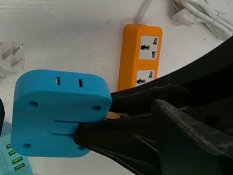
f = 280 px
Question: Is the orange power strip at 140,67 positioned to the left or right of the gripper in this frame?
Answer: The orange power strip at 140,67 lies to the gripper's right.

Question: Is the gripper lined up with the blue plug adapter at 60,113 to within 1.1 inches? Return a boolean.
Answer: True

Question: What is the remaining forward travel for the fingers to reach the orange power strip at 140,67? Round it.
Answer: The remaining forward travel before the fingers are even with the orange power strip at 140,67 is 18 centimetres.

